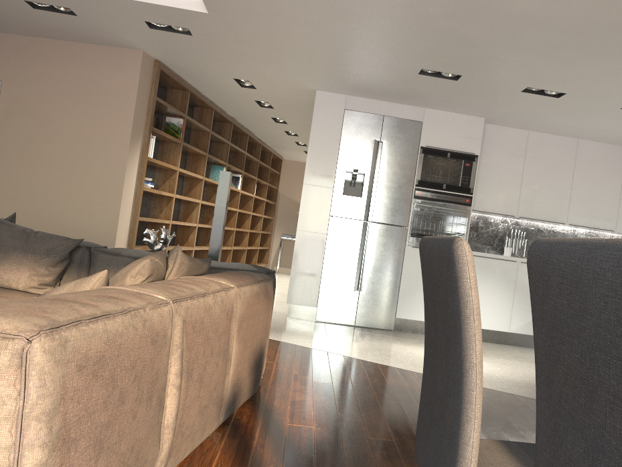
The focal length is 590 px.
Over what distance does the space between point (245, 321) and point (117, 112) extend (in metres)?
3.98

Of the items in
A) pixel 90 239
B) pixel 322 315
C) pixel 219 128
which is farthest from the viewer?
pixel 219 128

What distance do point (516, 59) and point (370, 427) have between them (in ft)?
10.0

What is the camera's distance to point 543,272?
0.64 meters

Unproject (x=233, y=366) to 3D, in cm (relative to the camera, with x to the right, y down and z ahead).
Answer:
(-34, 59, 266)

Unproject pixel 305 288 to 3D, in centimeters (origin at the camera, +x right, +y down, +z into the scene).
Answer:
(-5, 60, 645)

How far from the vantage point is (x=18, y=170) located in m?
6.18

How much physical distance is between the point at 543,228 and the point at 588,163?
94 centimetres

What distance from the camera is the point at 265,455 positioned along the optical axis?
8.05ft

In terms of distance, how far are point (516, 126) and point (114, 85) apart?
436cm

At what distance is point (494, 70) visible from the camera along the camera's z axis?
480 centimetres

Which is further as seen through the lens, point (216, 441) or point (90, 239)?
point (90, 239)

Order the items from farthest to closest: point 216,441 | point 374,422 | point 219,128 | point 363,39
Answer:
point 219,128, point 363,39, point 374,422, point 216,441

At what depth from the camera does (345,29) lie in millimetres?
4458

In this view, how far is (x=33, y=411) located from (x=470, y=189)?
5.76m

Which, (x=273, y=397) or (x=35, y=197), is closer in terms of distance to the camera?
(x=273, y=397)

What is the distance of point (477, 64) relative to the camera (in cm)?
473

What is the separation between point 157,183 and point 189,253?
1.25m

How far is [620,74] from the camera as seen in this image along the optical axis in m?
4.39

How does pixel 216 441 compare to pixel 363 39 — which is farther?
pixel 363 39

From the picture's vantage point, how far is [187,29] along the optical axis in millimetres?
5181

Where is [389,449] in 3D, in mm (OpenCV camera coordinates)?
(360, 996, 2684)

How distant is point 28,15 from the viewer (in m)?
5.47
